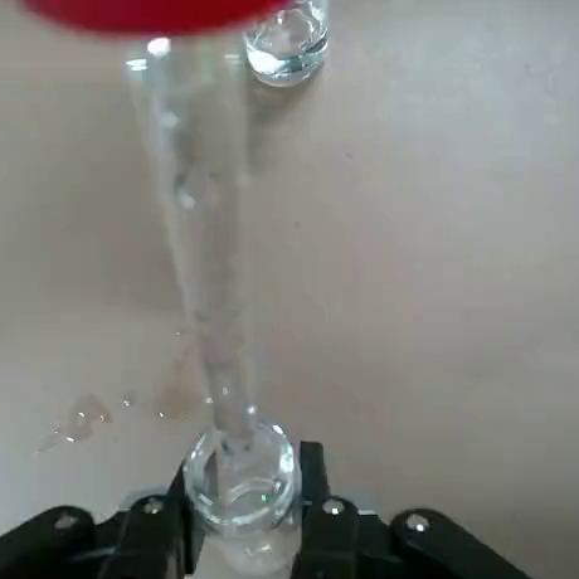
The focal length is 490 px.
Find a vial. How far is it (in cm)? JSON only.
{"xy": [286, 43], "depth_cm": 32.1}
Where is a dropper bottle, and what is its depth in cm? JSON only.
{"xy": [185, 66], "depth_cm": 6.3}
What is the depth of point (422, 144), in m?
0.316
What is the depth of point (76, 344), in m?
0.314
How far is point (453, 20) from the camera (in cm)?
33.1
